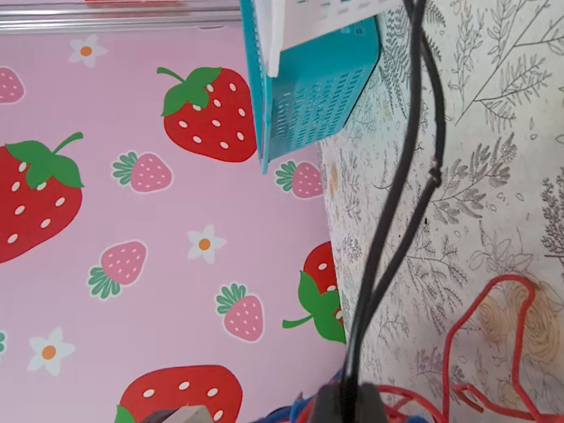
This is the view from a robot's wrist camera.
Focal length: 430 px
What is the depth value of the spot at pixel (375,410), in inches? 3.3 in
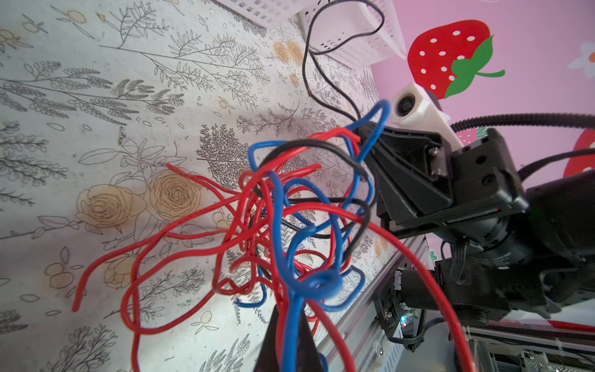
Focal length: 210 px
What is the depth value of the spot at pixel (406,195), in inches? 6.2 in
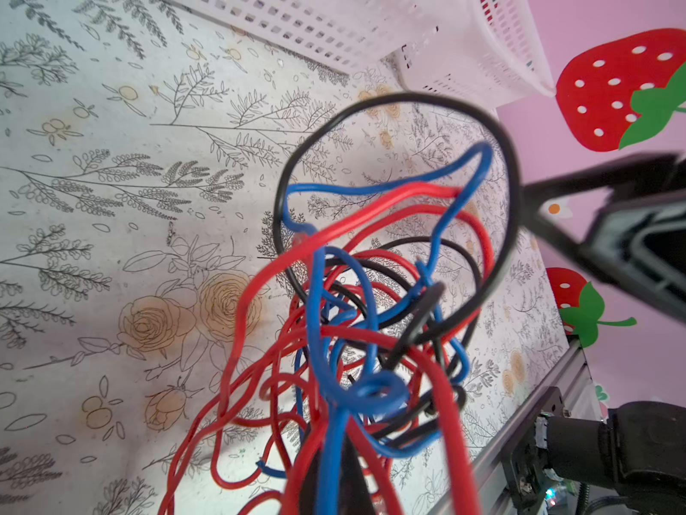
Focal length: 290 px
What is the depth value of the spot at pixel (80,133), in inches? 5.5 in
